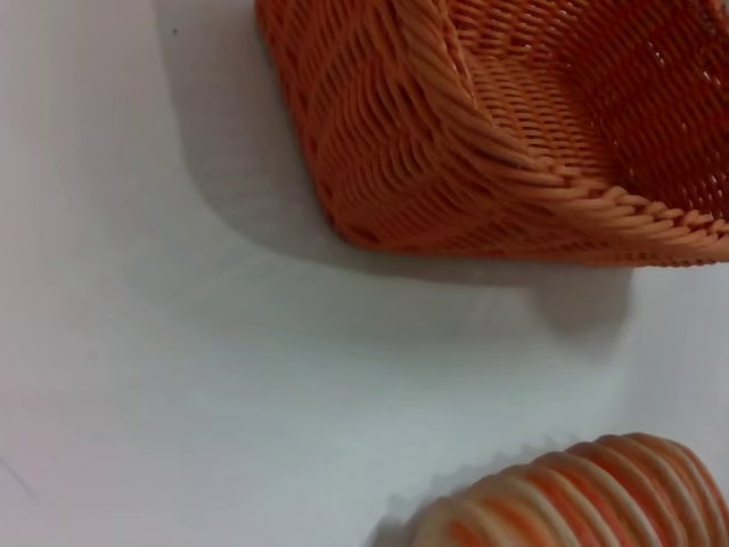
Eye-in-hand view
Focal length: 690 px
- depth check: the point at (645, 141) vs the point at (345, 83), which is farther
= point at (645, 141)
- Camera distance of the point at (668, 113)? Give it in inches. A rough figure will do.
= 16
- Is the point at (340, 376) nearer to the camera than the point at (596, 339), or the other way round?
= point at (340, 376)
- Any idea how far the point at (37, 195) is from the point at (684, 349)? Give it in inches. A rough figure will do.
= 13
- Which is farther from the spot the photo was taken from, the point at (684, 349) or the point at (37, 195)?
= point at (684, 349)
